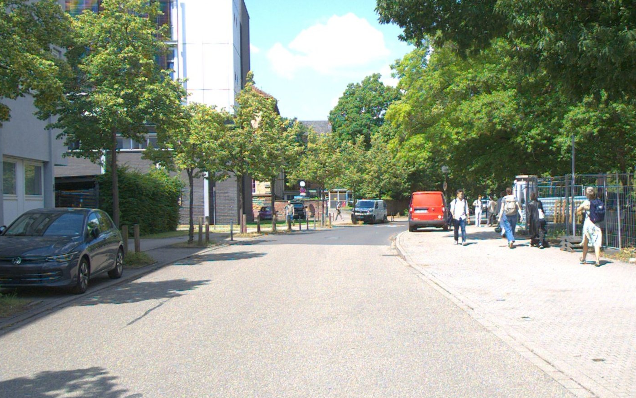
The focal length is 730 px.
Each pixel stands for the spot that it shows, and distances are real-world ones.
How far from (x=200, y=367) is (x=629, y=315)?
18.5 ft

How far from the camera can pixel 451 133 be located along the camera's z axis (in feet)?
143

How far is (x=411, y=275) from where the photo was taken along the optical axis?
15205 mm

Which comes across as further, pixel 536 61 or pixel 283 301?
pixel 536 61

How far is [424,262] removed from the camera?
18461 mm

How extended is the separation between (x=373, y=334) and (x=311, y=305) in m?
2.48

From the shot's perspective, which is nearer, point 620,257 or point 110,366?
point 110,366

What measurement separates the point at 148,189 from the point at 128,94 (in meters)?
17.0

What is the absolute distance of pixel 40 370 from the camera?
7163 millimetres

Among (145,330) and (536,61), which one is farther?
(536,61)

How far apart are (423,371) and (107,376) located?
2868 millimetres

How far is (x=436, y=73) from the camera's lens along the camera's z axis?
44.1m

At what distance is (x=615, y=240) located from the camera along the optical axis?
22160 millimetres

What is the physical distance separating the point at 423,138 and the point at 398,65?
291 inches

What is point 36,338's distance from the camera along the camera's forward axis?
899 centimetres

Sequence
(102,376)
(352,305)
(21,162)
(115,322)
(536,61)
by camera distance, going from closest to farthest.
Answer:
1. (102,376)
2. (115,322)
3. (352,305)
4. (536,61)
5. (21,162)

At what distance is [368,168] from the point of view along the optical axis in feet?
188

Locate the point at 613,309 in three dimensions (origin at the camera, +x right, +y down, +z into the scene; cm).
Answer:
(408, 145, 988)

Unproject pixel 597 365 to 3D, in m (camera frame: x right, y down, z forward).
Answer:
(2.62, 1.49, 6.72)

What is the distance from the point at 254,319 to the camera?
9.52 meters

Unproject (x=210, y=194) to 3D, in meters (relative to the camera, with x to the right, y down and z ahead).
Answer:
(-7.78, -0.31, 53.68)

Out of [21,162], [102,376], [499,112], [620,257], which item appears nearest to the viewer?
[102,376]

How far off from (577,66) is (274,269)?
10364mm
